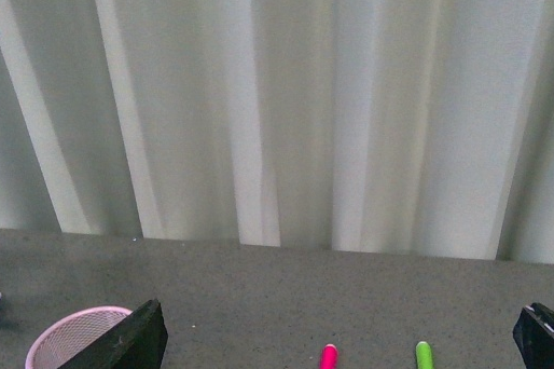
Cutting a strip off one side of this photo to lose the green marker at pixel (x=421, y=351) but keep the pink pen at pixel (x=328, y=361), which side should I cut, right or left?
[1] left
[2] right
2

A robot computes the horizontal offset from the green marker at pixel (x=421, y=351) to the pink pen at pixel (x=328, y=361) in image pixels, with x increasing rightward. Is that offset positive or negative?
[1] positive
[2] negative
2

